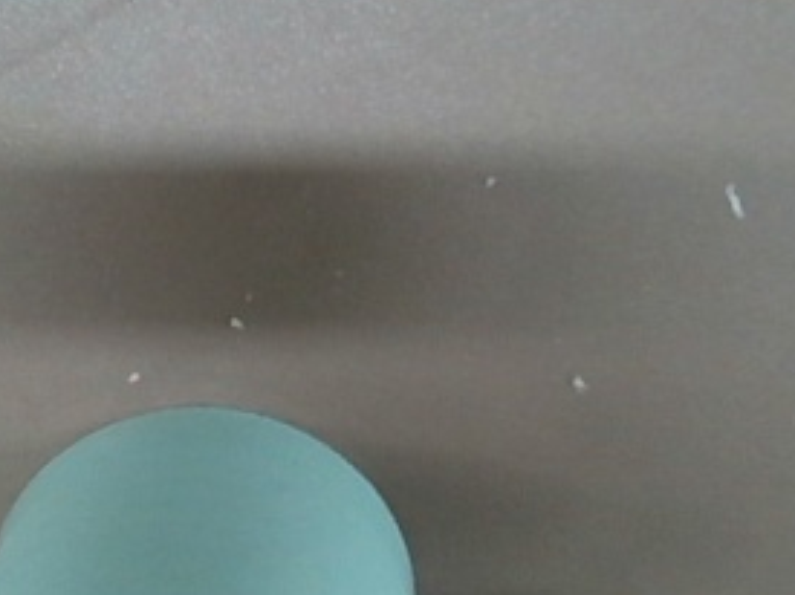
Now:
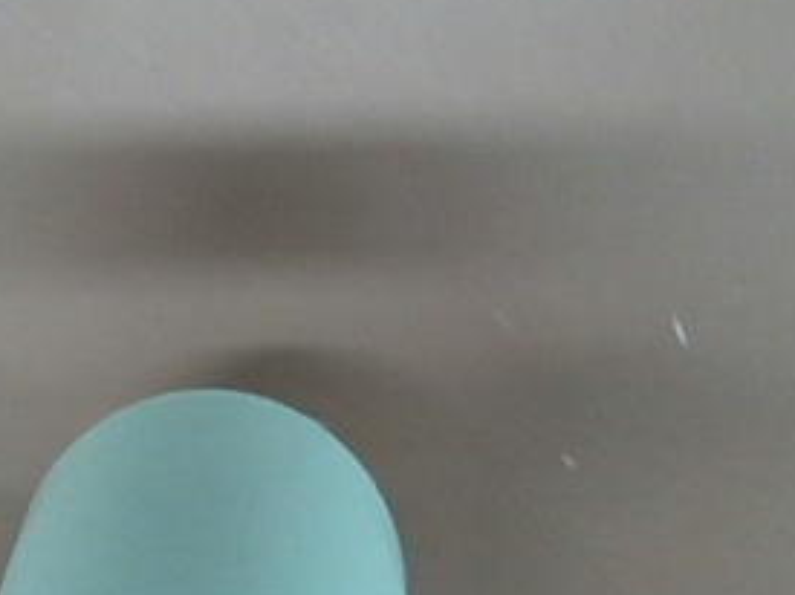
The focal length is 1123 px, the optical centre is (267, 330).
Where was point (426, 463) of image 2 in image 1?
[384, 387]
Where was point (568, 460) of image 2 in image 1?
[577, 387]
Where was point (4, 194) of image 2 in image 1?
out of view
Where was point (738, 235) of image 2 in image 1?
out of view
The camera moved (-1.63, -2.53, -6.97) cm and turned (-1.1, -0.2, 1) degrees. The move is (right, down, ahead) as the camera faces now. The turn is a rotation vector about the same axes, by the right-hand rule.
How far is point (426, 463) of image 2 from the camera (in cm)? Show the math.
In image 1: (384, 387)
Lens distortion: small
Without the rotation = (384, 387) rotated by (1.1, 0.2, -1) degrees = (389, 363)
Shift in y = 363 - 463 = -100 px
Pixels from centre = 363 - 330 = 33 px
Depth = (focal length * move down - pixels from centre * move ahead) / shift = (1123 * (-2.53) - 33 * (-6.97)) / (-100) = (-2841.19 - (-230.01)) / (-100) = -2611.18 / (-100) = 26.1 cm
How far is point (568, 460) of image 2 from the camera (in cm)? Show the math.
In image 1: (577, 387)
Lens distortion: small
Without the rotation = (577, 387) rotated by (1.1, 0.2, -1) degrees = (582, 360)
Shift in y = 360 - 460 = -100 px
Pixels from centre = 360 - 330 = 30 px
Depth = (focal length * move down - pixels from centre * move ahead) / shift = (1123 * (-2.53) - 30 * (-6.97)) / (-100) = (-2841.19 - (-209.1)) / (-100) = -2632.09 / (-100) = 26.3 cm
